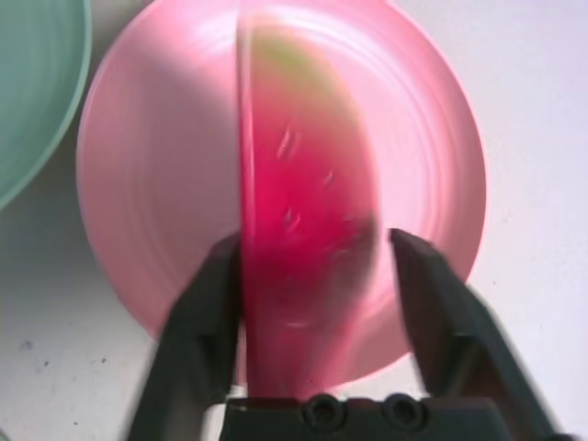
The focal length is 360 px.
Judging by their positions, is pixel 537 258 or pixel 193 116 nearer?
pixel 193 116

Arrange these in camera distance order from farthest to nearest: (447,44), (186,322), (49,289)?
(447,44) → (49,289) → (186,322)

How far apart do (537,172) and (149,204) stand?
0.237 m

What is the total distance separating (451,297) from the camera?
9.0 centimetres

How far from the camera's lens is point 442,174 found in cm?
19.7

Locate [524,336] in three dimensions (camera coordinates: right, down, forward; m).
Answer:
(0.148, 0.074, 0.225)

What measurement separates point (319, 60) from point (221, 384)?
157mm

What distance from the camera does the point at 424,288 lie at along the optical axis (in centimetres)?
9.8

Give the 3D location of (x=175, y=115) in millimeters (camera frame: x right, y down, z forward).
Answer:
(-50, -46, 159)

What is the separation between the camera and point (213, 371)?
84mm

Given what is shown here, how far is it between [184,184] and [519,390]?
137mm

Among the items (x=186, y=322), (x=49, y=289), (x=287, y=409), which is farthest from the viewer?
(x=49, y=289)

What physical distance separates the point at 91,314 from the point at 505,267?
0.754 ft

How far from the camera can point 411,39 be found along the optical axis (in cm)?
18.5

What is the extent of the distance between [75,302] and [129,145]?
0.070 metres

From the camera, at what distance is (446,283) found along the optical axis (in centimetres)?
9.4

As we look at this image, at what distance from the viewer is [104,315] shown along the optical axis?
154 millimetres

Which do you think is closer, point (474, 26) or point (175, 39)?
point (175, 39)

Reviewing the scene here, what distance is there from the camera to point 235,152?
16.8 centimetres

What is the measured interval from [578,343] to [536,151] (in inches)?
5.20

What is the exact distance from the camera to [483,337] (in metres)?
0.079

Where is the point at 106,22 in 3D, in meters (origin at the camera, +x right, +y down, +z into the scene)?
(-0.078, -0.084, 0.152)

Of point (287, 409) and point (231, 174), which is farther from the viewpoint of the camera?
point (231, 174)
